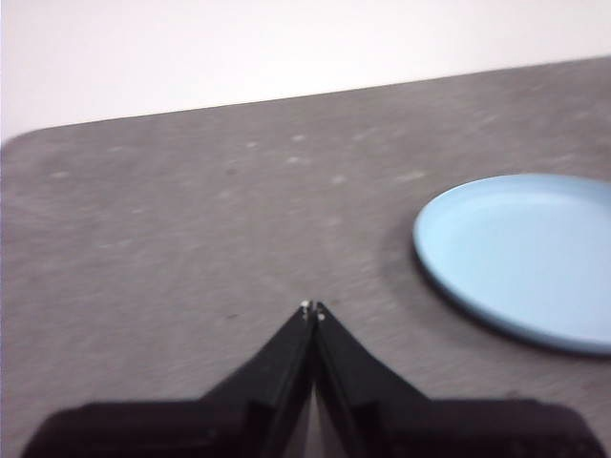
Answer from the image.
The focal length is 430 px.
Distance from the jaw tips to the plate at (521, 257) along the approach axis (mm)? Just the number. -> 196
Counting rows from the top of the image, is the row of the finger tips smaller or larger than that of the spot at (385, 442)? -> smaller
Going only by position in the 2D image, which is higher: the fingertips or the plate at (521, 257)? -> the plate at (521, 257)
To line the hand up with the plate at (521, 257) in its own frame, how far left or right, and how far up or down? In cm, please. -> right by 15.7 and down by 6.4
